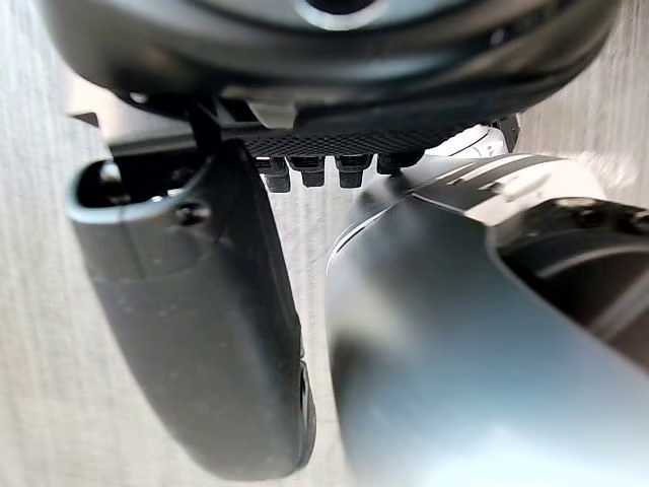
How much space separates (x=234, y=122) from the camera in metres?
0.061

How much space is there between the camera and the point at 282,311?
0.231ft

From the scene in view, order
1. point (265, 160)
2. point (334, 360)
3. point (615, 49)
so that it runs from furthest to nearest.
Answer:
1. point (615, 49)
2. point (265, 160)
3. point (334, 360)

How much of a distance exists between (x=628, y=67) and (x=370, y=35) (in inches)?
29.81

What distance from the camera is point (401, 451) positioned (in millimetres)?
56

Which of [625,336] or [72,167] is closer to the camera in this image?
[625,336]

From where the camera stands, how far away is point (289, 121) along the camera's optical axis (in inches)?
2.39

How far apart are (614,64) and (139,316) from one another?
781 millimetres

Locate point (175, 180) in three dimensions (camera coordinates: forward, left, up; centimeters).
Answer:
(5.5, 2.8, 1.2)

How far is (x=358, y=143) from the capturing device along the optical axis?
8.0 centimetres

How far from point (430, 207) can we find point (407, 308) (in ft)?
0.133

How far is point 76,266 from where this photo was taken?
27.06 inches

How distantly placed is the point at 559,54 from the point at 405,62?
27mm

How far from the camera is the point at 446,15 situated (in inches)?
1.64

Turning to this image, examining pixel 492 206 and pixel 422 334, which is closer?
pixel 422 334

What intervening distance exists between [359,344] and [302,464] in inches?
1.58

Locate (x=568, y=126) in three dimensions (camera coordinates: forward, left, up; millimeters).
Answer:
(546, -427, 219)

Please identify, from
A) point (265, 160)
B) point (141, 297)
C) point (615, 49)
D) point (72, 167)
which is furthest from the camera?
point (72, 167)

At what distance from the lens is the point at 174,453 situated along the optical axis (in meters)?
0.752

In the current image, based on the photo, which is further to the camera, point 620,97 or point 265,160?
point 620,97

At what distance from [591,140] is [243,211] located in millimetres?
711

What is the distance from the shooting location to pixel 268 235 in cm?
6.8

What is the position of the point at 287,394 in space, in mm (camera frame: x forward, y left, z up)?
(73, 10, -35)
